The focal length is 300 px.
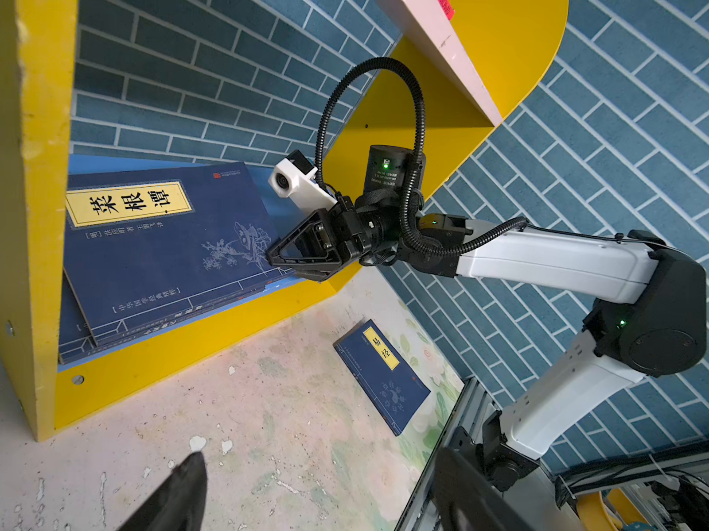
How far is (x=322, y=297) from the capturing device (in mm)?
615

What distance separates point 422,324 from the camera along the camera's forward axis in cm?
89.9

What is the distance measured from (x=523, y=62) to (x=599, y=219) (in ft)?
1.276

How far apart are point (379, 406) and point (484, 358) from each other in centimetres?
42.1

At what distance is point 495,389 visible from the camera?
0.826 meters

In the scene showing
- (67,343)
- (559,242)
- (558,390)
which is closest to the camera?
(67,343)

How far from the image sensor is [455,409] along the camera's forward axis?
0.697 meters

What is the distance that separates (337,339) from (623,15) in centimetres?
73.5

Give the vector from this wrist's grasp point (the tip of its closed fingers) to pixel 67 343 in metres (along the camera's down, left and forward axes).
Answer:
(-0.012, 0.175, 0.081)

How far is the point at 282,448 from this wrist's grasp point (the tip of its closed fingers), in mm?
349

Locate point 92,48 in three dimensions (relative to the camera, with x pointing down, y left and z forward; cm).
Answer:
(-27.7, 35.8, 39.1)

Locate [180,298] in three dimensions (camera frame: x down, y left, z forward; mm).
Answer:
(26, 150, 239)

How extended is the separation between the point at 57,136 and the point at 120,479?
12.57 inches

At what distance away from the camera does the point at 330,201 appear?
1.091ft

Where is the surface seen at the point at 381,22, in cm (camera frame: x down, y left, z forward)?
(-50.3, -5.4, 72.3)

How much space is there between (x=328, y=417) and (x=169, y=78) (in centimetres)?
58.0

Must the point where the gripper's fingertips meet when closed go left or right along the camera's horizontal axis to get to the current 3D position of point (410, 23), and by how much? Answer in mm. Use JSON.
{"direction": "right", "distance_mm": 46}

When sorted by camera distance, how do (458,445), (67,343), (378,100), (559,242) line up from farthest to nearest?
(458,445) > (378,100) > (559,242) > (67,343)

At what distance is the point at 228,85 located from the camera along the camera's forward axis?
56.8 centimetres

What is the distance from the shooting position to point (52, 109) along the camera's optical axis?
85 mm

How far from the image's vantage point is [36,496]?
8.39 inches

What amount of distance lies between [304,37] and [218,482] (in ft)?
2.342

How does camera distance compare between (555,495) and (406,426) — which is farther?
(555,495)

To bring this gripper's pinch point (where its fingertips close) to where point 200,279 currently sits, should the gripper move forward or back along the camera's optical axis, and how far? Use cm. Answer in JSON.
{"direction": "forward", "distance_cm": 17.1}

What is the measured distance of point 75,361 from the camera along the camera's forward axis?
7.04 inches

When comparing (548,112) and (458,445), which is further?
(548,112)
